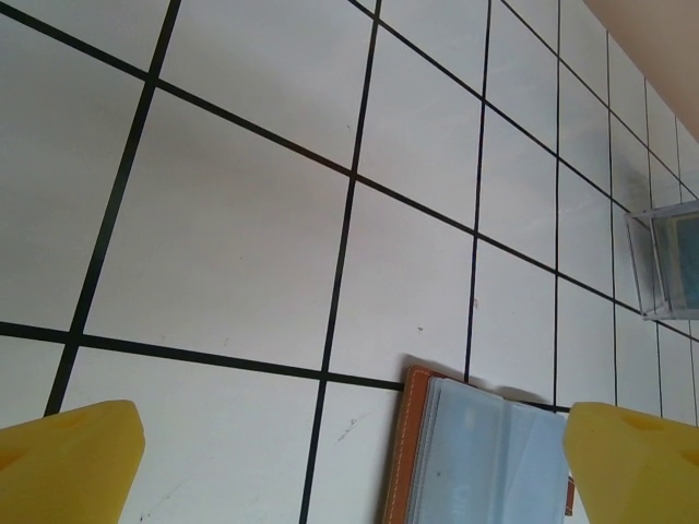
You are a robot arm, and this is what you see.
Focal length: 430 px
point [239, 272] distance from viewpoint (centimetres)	18
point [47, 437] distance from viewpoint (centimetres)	7
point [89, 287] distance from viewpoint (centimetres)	14
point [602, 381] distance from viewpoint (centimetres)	35
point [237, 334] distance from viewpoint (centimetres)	17
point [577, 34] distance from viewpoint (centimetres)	41
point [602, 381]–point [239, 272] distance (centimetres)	32
